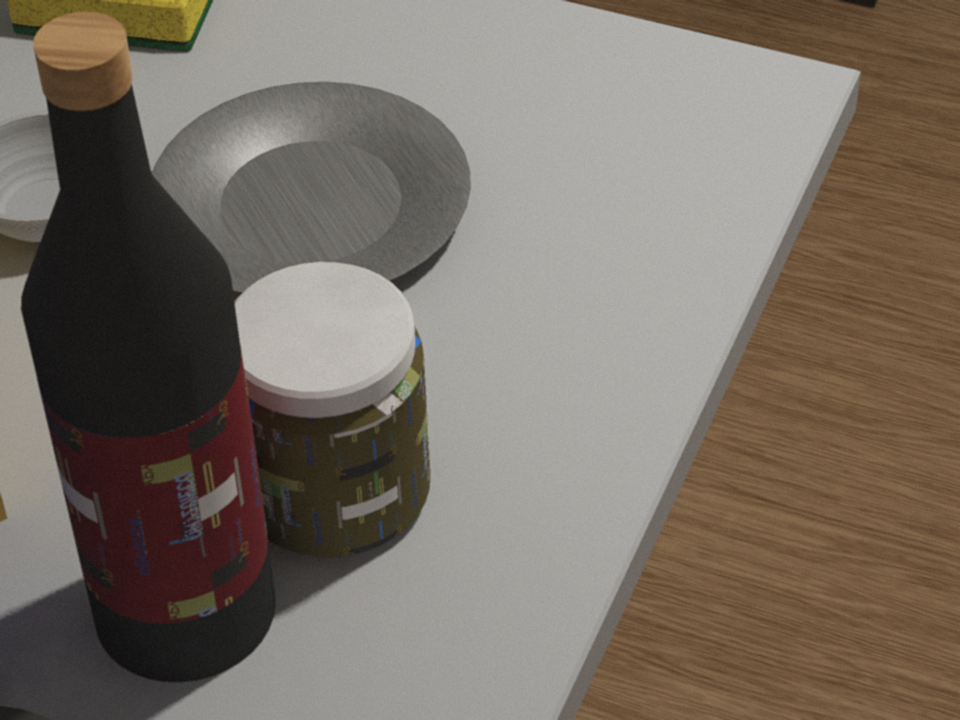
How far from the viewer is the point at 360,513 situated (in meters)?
0.949

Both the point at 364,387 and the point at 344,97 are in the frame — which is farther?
the point at 344,97

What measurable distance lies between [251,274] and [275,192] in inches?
2.63

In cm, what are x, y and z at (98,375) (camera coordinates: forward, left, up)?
(79.9, 13.4, -0.5)

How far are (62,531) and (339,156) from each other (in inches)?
10.32

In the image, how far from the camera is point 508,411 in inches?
40.54

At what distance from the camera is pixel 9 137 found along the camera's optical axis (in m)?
1.129

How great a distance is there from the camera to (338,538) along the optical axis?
95.8 cm

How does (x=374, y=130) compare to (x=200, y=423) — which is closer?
(x=200, y=423)

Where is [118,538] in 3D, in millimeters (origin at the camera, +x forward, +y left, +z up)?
(866, 137, -68)

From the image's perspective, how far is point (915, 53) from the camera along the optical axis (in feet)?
7.661

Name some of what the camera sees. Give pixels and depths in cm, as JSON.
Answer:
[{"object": "jar", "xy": [335, 407], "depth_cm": 90.4}]

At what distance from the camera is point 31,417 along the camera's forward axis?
1033 mm

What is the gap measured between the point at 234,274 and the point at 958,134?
52.06 inches

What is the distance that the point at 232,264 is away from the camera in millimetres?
1083

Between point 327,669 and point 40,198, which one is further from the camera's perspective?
point 40,198

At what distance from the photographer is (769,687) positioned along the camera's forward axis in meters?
1.796

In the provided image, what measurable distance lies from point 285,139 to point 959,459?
38.18 inches
